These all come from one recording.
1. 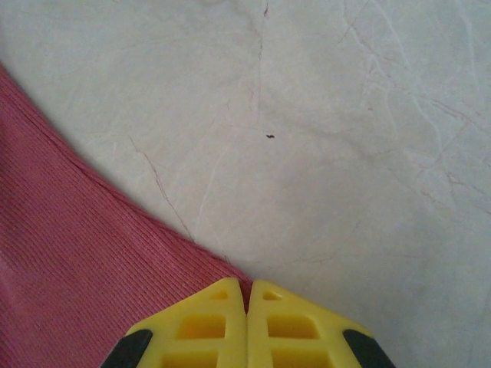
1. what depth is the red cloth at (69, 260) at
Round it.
Approximately 0.11 m.
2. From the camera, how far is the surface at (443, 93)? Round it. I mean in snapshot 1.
Estimated at 0.09 m.
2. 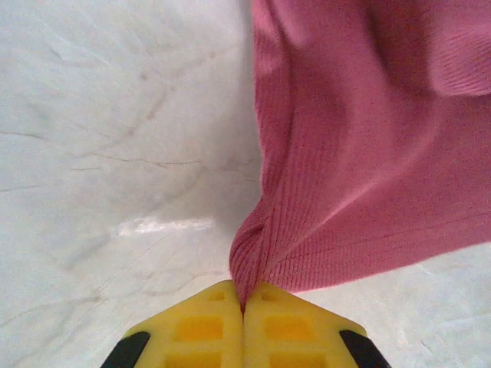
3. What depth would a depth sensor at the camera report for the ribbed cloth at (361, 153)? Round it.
Roughly 0.11 m from the viewpoint.
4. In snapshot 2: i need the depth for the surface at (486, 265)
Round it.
That's 0.16 m.
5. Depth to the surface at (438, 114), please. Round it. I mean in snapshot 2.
It's 0.11 m away.
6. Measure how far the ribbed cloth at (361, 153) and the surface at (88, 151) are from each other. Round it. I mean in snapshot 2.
About 0.09 m apart.
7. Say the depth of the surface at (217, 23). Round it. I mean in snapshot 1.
0.10 m.
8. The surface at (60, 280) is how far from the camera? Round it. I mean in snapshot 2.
Somewhere near 0.11 m.
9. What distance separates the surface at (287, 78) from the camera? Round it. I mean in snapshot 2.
I'd estimate 0.10 m.
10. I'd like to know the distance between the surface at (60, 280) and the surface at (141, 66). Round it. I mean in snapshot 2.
It comes to 0.09 m.
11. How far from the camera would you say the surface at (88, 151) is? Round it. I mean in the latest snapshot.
Roughly 0.10 m.
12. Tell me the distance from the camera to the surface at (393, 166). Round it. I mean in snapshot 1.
The depth is 0.09 m.
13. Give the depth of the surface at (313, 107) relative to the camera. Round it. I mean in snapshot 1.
About 0.10 m.
